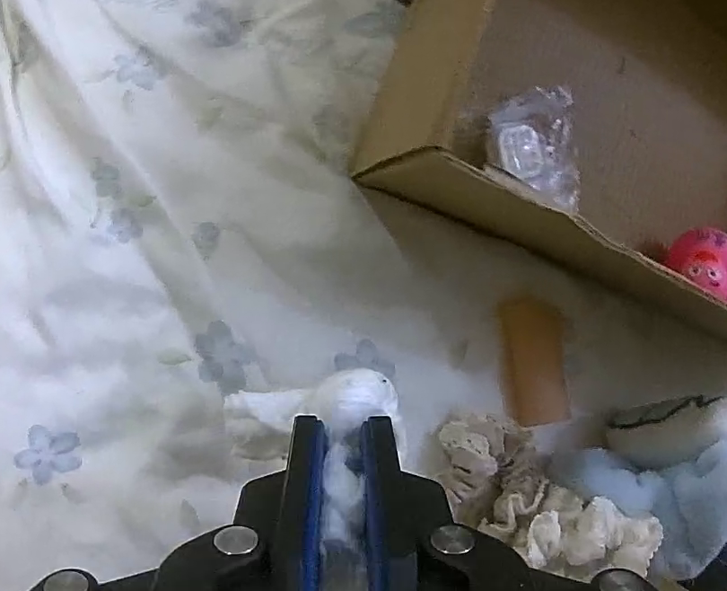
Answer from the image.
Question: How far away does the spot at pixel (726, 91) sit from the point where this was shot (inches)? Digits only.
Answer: 10.3

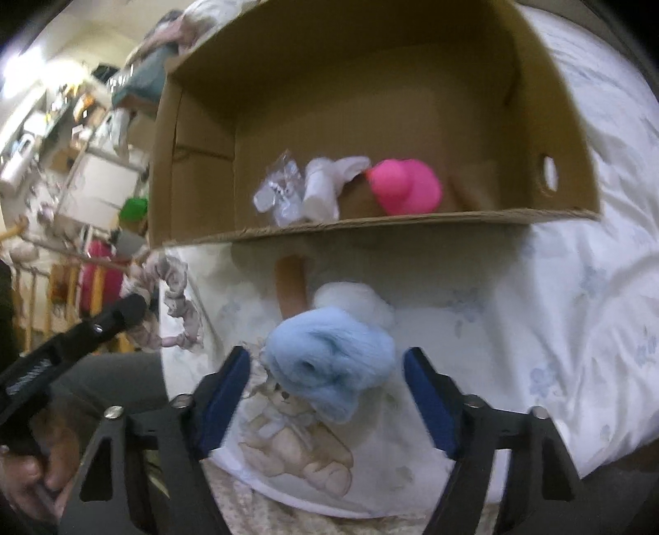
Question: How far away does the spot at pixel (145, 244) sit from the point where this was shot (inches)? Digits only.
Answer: 58.2

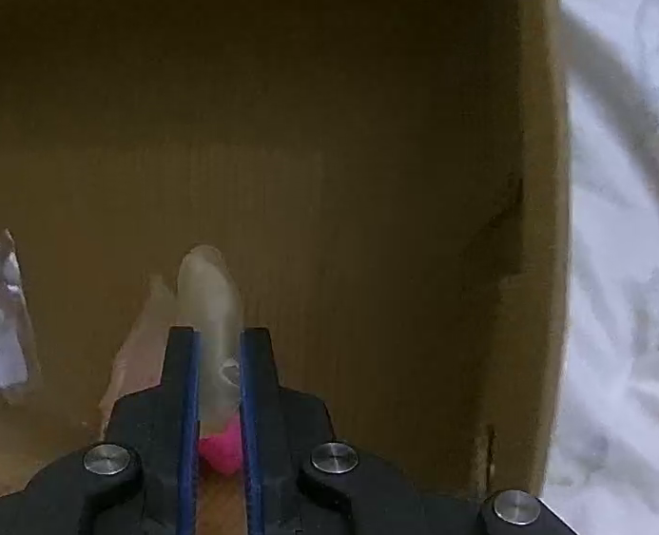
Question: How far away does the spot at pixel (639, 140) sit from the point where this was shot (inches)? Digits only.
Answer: 8.7

